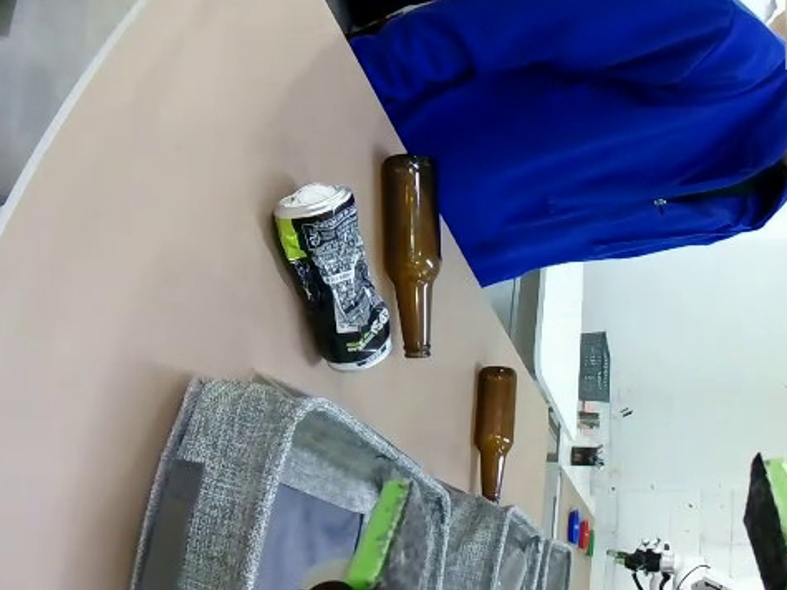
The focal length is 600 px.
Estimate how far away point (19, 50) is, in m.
0.84
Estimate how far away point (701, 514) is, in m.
3.28
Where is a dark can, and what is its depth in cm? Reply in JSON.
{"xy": [317, 219], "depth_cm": 38.1}
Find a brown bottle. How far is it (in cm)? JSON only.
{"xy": [408, 207], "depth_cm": 54.5}
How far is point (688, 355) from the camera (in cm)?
338.2
